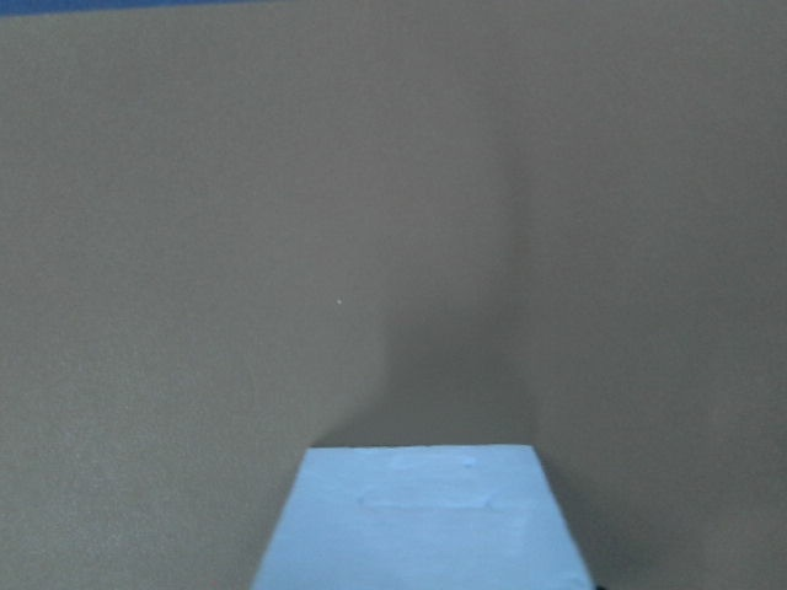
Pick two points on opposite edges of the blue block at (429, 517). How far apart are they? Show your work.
True size ≈ 6.0 cm
Edges: (280, 517), (561, 517)
Size in the image = 561 − 280 = 281 px
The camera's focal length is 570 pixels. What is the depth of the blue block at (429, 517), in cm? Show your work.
Depth = focal length × true size / size in the image = 570 × 6.0 / 281 = 12.2 cm
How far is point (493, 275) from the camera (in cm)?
14.7
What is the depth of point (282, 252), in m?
0.150
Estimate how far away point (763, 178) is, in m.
0.139
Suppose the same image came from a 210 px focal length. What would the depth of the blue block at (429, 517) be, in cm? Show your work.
Depth = focal length × true size / size in the image = 210 × 6.0 / 281 = 4.5 cm
